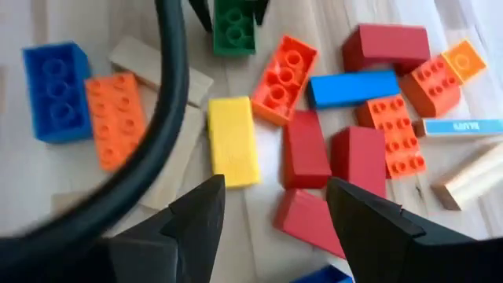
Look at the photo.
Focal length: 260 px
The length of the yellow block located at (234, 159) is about 6.0 cm.
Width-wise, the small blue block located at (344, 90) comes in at 2.6 cm.
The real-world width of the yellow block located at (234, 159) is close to 3.0 cm.
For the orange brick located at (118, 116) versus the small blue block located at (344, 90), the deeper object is the small blue block.
